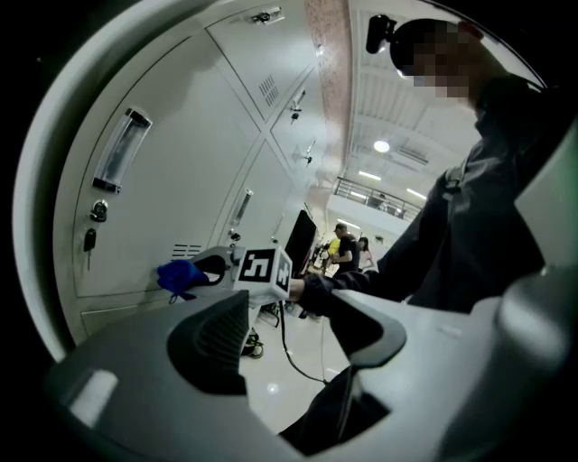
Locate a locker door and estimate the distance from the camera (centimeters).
(172, 181), 17.3 cm
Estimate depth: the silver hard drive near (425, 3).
can't see any silver hard drive
